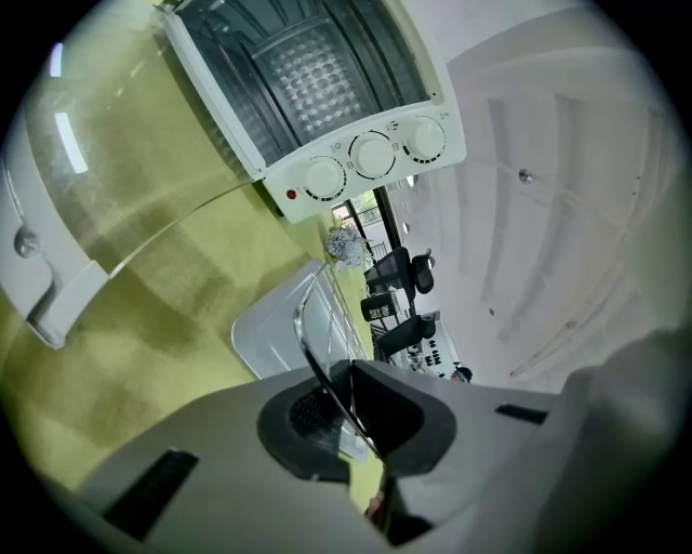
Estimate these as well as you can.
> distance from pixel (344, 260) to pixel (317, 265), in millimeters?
136 mm
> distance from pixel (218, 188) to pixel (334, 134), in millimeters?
141 mm
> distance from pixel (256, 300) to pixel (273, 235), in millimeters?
103 mm
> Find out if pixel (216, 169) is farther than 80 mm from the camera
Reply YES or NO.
YES
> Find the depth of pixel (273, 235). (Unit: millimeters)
216 mm
